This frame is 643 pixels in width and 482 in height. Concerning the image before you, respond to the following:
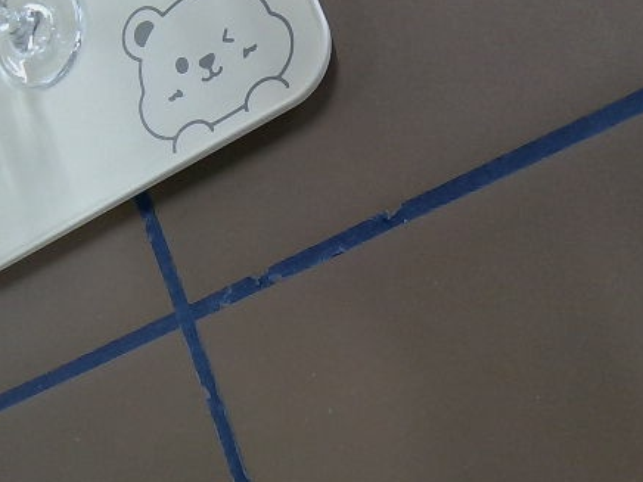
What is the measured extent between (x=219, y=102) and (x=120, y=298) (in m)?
0.129

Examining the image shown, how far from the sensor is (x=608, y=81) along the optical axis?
0.310 meters

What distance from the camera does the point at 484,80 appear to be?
1.087 ft

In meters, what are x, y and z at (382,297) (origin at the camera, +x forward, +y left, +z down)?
(0.344, -0.031, 0.028)

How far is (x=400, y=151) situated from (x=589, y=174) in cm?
9.0

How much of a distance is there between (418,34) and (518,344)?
16.1cm

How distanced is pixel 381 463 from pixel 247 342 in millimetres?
96

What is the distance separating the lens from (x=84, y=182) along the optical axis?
0.417m

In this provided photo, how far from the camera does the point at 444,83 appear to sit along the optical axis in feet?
1.111

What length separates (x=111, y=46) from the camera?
1.365ft

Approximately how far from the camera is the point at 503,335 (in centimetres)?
32.1

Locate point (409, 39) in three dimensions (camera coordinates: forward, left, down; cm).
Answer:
(34.7, -4.4, -10.2)

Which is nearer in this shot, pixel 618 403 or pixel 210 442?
pixel 618 403

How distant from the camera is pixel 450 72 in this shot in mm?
338

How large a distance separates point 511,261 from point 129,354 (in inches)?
8.86

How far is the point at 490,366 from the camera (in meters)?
0.322

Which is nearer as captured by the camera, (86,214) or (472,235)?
(472,235)

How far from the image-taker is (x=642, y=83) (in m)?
0.305

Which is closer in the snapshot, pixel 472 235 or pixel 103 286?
pixel 472 235

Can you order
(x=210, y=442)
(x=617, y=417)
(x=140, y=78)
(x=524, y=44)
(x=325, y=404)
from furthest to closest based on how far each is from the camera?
(x=140, y=78) > (x=210, y=442) > (x=325, y=404) > (x=524, y=44) > (x=617, y=417)

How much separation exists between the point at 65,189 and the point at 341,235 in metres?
0.183

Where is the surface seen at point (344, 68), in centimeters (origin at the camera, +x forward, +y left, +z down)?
(35.9, -1.2, -9.0)

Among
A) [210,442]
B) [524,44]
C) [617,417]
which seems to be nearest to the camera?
[617,417]
